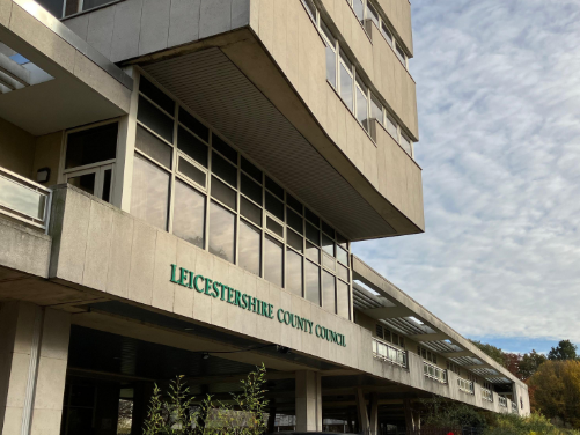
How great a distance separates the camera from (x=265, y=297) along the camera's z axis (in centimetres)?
1477

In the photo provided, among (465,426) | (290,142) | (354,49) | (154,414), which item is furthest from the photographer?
(465,426)

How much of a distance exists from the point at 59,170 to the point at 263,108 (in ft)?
15.3

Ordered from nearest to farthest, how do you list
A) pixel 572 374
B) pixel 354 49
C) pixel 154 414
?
pixel 154 414 → pixel 354 49 → pixel 572 374

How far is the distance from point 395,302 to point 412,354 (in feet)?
7.71

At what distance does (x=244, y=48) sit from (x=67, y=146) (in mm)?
4115

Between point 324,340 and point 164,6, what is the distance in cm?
1016

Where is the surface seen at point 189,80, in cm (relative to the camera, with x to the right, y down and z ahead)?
(-215, -293, 1293)

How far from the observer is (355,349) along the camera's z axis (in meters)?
19.7

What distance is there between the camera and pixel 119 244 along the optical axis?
408 inches

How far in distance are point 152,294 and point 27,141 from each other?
454cm

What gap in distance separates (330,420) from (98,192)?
39.4 m

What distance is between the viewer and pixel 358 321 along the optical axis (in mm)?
28667

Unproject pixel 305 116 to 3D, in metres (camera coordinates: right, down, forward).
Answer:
(0.36, -2.43, 14.42)

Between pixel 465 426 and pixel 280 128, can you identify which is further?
pixel 465 426

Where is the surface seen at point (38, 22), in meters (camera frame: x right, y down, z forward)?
(-4.17, -3.24, 10.11)

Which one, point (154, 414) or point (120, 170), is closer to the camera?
point (154, 414)

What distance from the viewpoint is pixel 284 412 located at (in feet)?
129

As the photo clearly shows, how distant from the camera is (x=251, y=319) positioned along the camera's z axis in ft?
45.9

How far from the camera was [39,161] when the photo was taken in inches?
495

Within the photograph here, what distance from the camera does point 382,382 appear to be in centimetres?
2420

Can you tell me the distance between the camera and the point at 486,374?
5503cm

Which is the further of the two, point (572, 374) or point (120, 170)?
point (572, 374)
